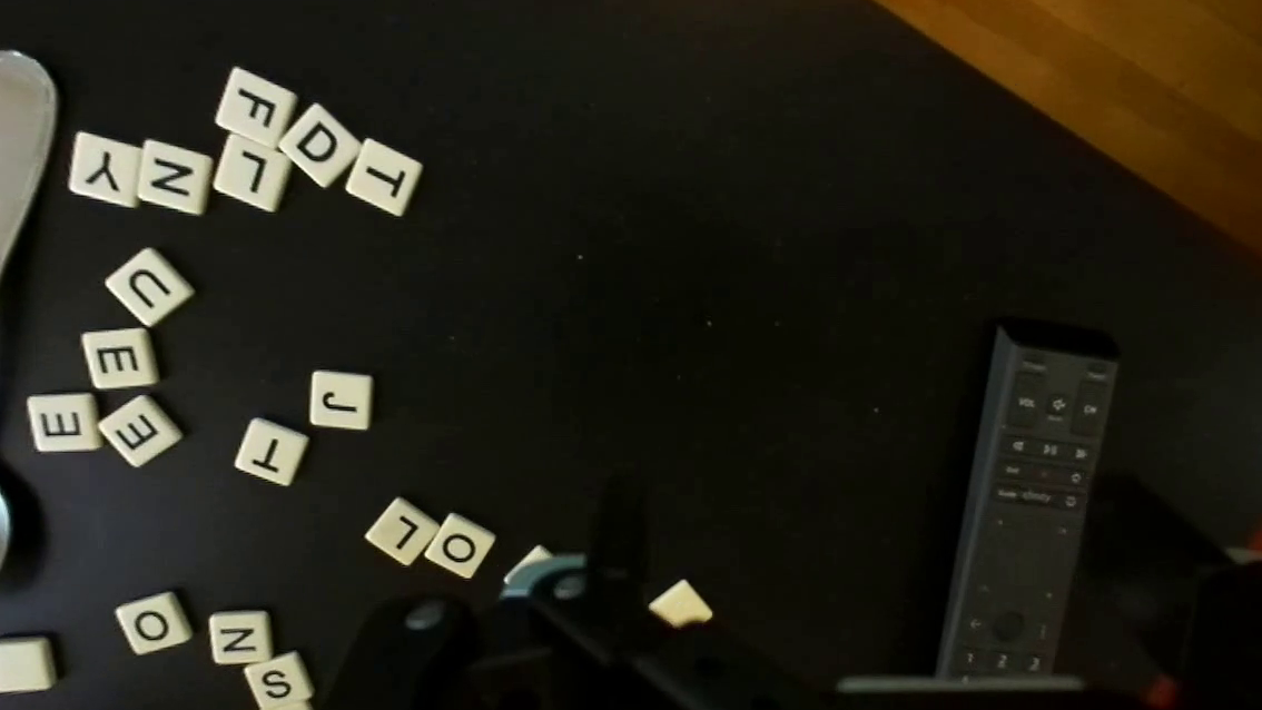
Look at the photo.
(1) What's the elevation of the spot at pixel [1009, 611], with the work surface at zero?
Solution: roughly 2.1 cm
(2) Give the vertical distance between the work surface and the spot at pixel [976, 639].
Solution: roughly 2.2 cm
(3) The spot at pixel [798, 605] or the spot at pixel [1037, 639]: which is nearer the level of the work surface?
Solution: the spot at pixel [798, 605]
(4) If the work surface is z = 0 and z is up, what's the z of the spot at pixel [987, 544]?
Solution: roughly 2.0 cm
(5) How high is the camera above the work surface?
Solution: roughly 29.4 cm
